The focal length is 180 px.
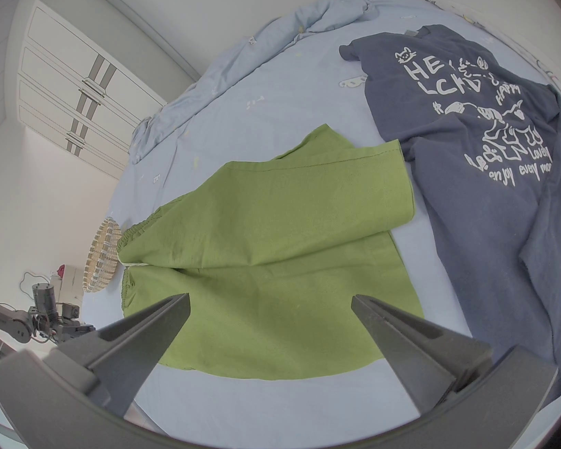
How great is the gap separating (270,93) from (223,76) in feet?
0.99

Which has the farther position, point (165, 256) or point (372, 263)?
point (165, 256)

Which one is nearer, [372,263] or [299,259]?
[372,263]

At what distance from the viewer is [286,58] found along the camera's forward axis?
1.281 feet

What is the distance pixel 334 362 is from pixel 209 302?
0.473ft

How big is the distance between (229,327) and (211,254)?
8.7cm

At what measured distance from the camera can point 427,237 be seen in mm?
134

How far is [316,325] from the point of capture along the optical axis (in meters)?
0.15

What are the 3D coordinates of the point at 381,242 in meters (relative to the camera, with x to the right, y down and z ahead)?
(0.091, 0.017, 0.150)

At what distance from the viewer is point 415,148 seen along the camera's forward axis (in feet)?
0.46

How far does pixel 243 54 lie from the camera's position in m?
0.44

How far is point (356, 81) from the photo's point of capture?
0.23m

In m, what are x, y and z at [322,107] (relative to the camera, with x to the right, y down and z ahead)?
(0.071, -0.186, 0.249)

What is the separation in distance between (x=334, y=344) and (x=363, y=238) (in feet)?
0.31

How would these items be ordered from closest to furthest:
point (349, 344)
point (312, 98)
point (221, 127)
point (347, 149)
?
point (349, 344) → point (347, 149) → point (312, 98) → point (221, 127)

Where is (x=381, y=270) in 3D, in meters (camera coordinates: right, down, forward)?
(0.086, 0.040, 0.141)

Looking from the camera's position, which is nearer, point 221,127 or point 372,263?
point 372,263

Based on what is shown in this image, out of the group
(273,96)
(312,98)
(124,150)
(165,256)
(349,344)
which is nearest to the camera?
(349,344)

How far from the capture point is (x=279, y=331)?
0.16 meters

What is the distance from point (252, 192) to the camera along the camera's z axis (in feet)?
0.71

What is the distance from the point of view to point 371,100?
0.657 feet

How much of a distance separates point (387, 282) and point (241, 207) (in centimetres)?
17.2

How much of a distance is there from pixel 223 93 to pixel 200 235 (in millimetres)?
559
